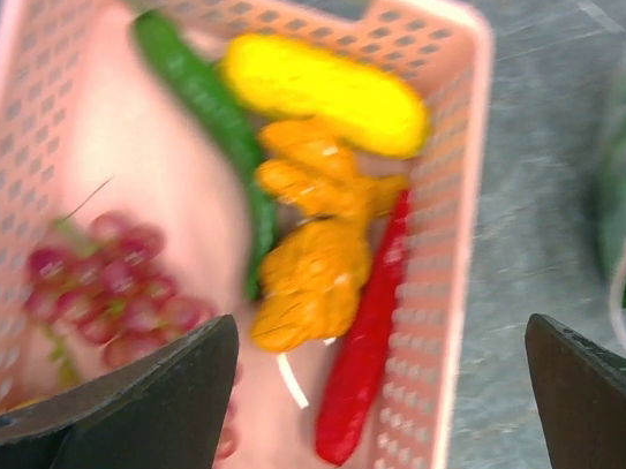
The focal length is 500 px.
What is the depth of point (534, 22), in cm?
37.7
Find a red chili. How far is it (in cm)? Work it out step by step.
Pixel: (364, 346)
Edge pixels: (325, 460), (406, 244)
Span in pixels = sqrt((406 - 325)^2 + (460 - 244)^2) = 231 px
Physical span ≈ 13.1 cm
Distance = focal length * physical span / span in pixels = 500 * 13.1 / 231 = 28.4 cm
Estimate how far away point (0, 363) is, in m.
0.216
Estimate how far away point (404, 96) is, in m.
0.283
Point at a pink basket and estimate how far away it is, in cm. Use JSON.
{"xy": [457, 288], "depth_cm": 24.6}
